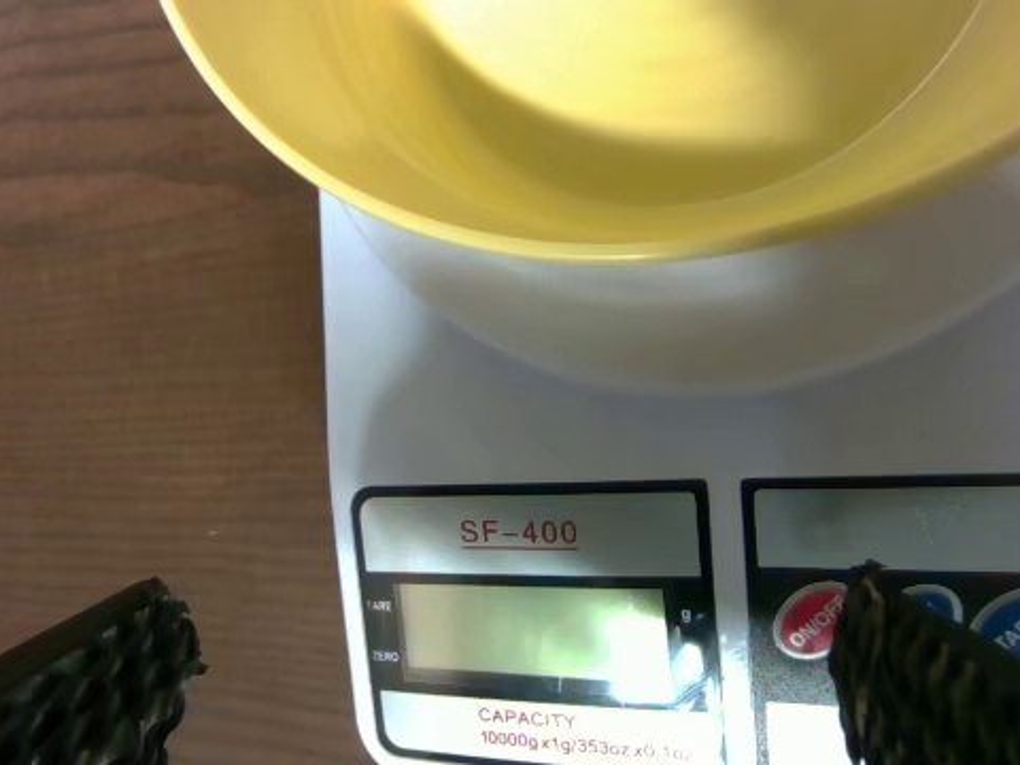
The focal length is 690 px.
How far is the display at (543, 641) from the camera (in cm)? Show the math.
Actual span ≈ 5.1 cm
Edges: (405, 638), (669, 645)
Apparent span = √((669 - 405)² + (645 - 638)²) = 264 px
Distance from the camera = focal length · actual span / apparent span = 690 · 5.1 / 264 = 13.3 cm
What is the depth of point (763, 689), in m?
0.12
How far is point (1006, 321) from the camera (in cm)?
10.3
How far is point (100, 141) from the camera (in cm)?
18.7
